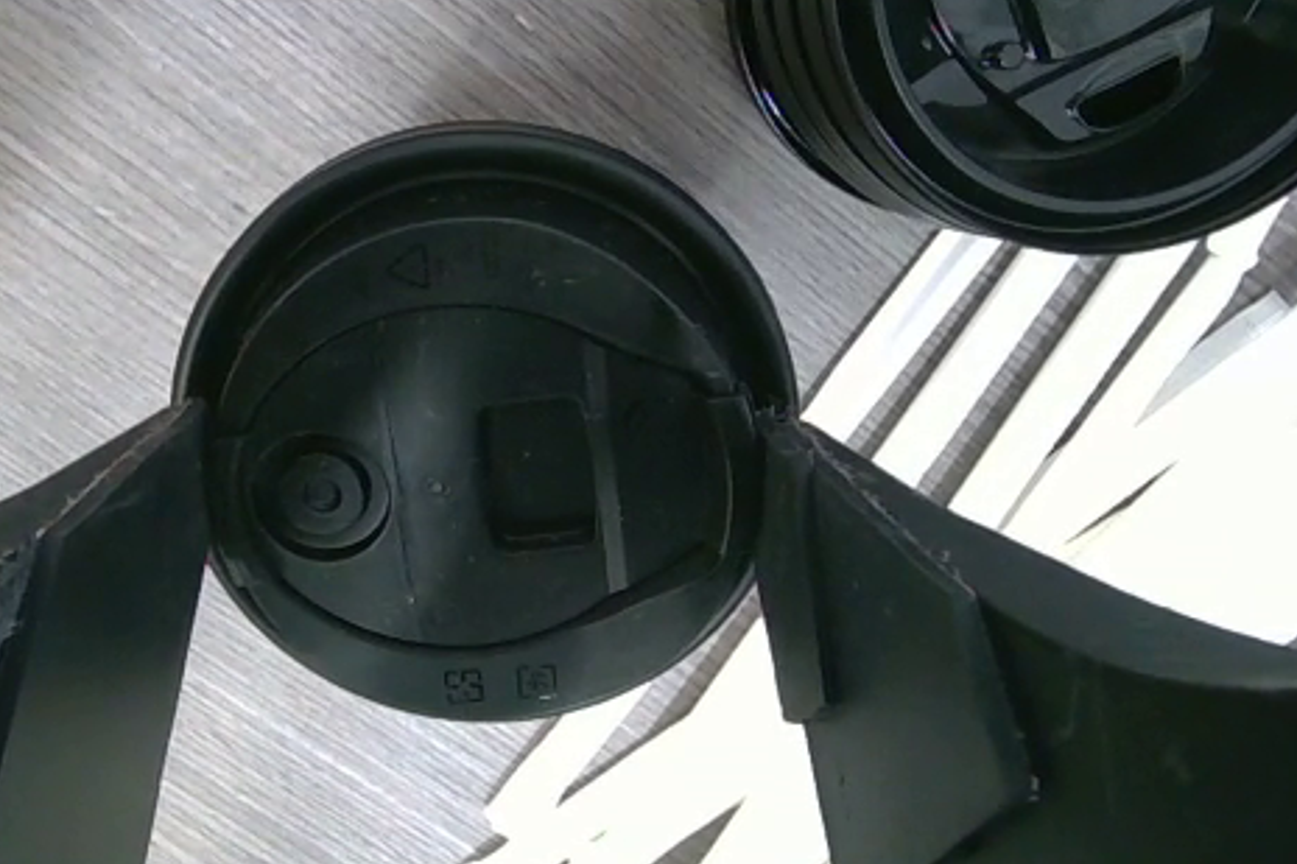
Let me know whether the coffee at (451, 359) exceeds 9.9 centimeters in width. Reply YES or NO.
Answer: NO
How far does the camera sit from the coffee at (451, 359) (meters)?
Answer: It's about 0.134 meters away.
